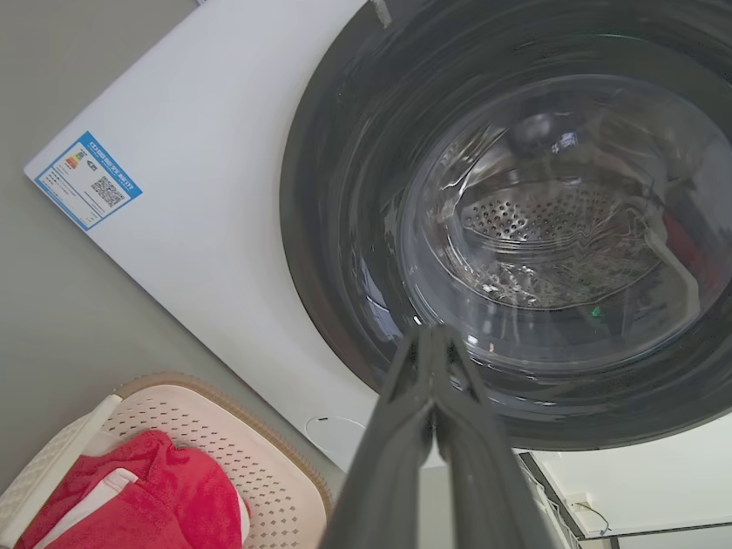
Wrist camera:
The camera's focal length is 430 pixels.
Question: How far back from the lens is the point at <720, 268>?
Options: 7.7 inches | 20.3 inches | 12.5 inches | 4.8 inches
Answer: 12.5 inches

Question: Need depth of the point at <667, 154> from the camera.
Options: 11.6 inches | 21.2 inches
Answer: 11.6 inches

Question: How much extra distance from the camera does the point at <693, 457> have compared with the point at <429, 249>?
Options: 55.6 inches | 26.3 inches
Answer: 26.3 inches

